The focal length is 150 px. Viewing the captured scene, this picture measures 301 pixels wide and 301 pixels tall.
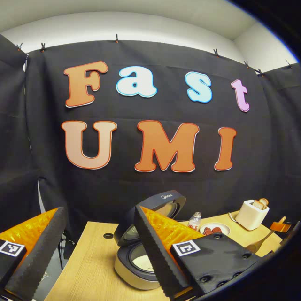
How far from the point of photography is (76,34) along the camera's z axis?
67.2cm

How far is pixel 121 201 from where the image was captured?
85.5 centimetres

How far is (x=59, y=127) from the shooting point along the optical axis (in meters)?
0.75

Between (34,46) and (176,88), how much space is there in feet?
3.46

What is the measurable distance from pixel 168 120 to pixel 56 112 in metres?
0.65

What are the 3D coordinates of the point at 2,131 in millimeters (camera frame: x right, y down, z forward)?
(-680, -103, 443)

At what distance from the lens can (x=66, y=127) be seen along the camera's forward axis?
29.34 inches

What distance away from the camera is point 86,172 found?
0.80 meters

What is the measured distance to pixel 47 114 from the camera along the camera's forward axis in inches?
28.79

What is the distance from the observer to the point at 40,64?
2.090 feet

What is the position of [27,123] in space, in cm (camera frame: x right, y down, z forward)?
(-73.7, -19.2, 67.1)

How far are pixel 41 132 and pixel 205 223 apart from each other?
4.079 ft

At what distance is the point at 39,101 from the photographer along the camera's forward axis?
26.93 inches

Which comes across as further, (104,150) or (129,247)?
(104,150)

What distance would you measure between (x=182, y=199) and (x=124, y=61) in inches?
33.82

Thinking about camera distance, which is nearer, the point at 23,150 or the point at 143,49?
the point at 23,150
